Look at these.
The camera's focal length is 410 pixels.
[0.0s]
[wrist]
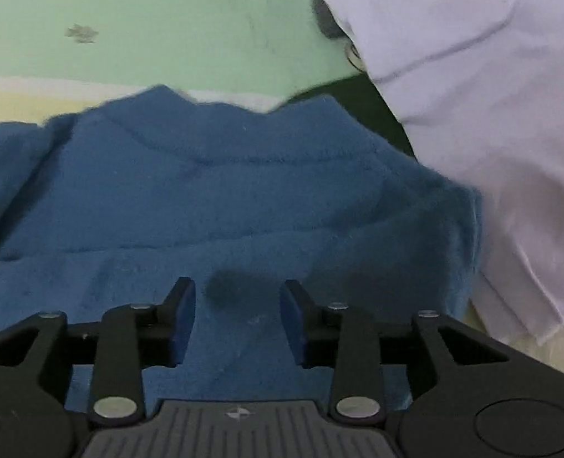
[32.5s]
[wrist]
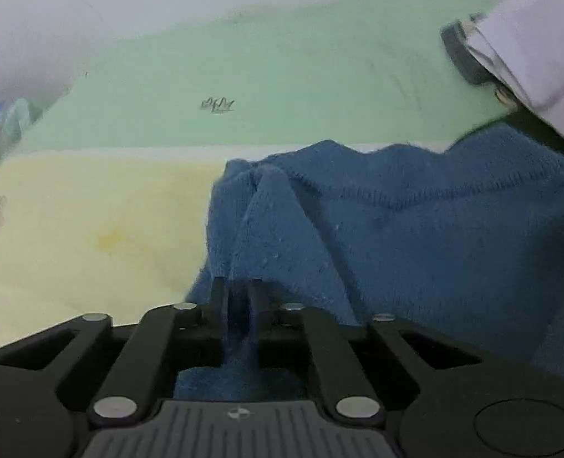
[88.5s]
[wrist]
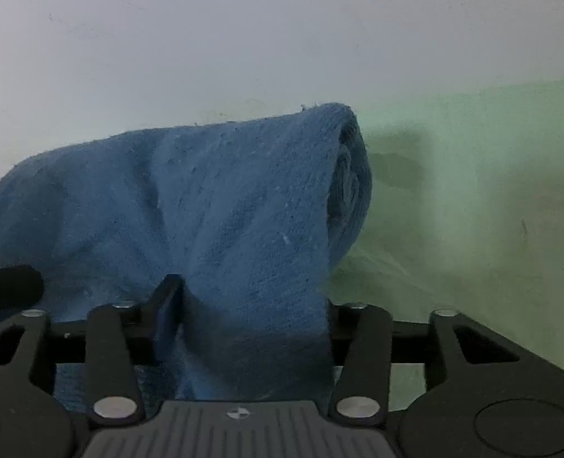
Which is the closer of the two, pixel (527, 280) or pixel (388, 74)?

pixel (527, 280)

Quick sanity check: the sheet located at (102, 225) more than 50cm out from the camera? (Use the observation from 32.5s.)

no

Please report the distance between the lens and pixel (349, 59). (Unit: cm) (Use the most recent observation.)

24.3cm

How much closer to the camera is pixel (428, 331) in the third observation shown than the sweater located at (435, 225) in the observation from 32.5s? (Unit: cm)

8.5cm

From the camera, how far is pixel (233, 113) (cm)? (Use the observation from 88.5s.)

29.3cm

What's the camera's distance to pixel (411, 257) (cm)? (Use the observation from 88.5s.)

18.7cm

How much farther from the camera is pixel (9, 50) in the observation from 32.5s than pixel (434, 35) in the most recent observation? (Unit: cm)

31.2cm

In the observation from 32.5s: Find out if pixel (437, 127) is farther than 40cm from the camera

no

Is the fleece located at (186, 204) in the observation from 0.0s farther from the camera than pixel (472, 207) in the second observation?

yes

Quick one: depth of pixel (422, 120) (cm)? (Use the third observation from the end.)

22.7cm

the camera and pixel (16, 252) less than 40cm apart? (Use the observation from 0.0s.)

yes

